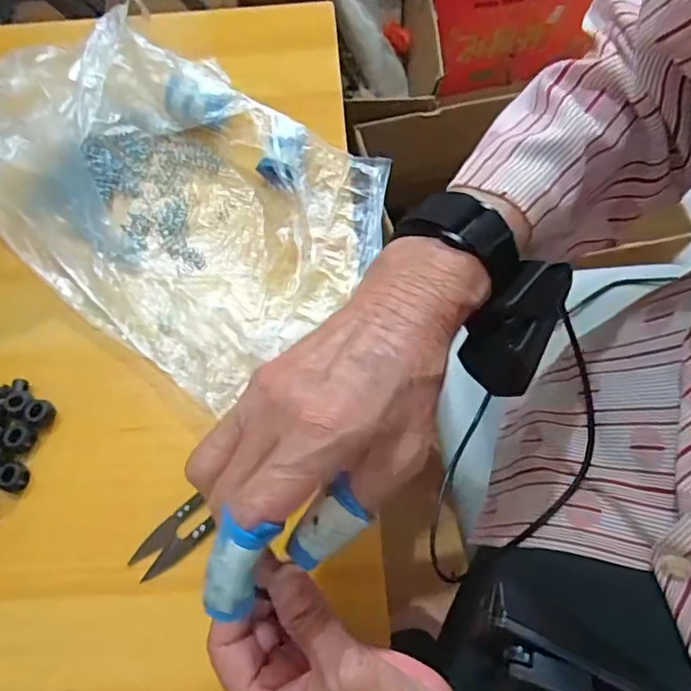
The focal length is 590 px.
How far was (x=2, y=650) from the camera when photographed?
0.312m

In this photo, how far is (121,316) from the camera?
0.382 metres

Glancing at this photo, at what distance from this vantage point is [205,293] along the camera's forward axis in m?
0.394

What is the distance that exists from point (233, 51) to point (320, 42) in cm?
7.5

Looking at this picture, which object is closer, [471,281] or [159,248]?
[471,281]

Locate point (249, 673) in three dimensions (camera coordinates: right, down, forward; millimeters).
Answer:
(-42, 143, 251)

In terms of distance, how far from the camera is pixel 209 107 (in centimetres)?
42.8

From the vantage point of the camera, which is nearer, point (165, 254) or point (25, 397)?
point (25, 397)

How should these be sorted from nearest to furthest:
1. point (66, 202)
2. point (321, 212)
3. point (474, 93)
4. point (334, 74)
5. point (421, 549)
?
1. point (66, 202)
2. point (321, 212)
3. point (334, 74)
4. point (421, 549)
5. point (474, 93)

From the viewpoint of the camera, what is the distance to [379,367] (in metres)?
0.225

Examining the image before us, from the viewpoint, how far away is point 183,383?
1.192 feet

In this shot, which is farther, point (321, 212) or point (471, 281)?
point (321, 212)

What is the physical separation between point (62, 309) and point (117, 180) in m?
0.106

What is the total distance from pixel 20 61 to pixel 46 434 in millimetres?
241

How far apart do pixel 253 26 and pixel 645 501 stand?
0.457 m

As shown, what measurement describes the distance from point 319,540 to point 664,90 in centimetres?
24.5

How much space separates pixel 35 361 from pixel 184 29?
30.0cm

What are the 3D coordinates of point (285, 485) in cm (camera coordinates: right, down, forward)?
(-2.1, 4.9, 20.5)

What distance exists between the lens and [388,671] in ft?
0.804

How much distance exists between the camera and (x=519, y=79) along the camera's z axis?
45.20 inches

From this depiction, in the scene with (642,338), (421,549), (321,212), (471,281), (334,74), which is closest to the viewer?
(471,281)

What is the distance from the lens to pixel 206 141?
441mm

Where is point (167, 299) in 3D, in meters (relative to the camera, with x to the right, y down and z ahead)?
(-0.118, -0.030, 0.386)
